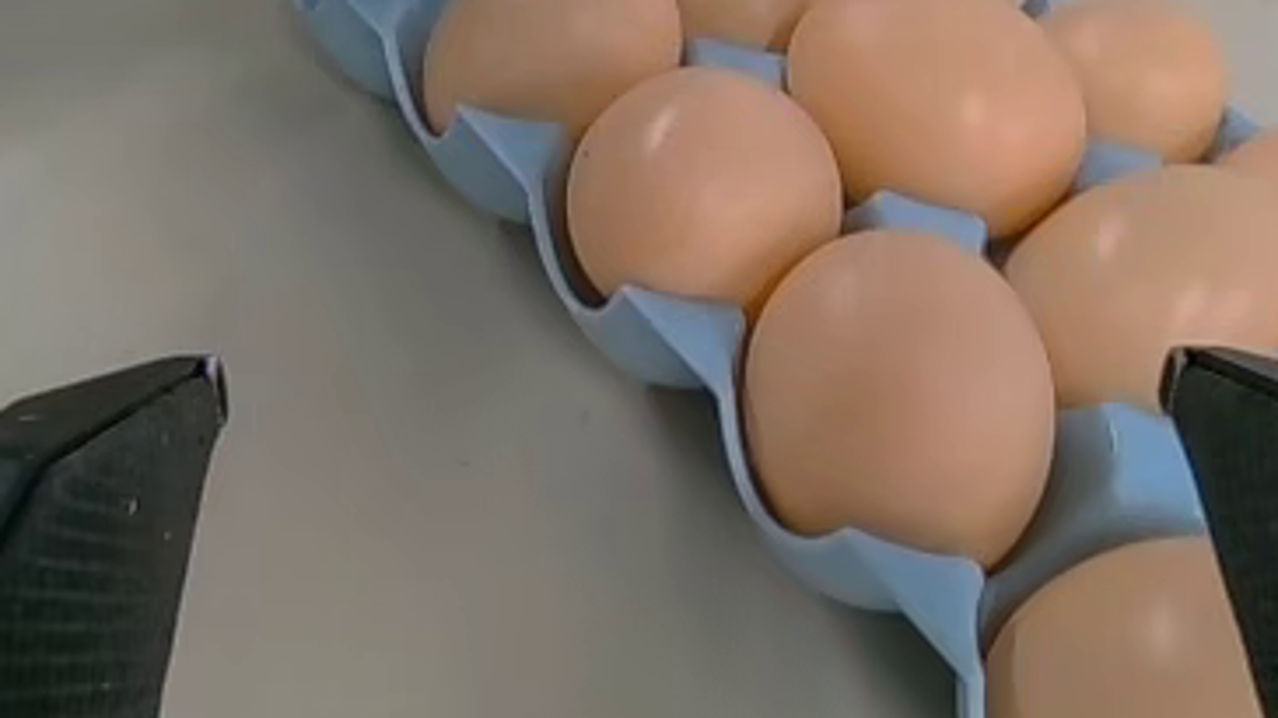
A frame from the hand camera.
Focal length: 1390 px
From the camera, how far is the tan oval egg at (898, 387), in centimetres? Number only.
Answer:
17.9
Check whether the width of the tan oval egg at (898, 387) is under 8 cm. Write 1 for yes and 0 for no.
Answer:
1
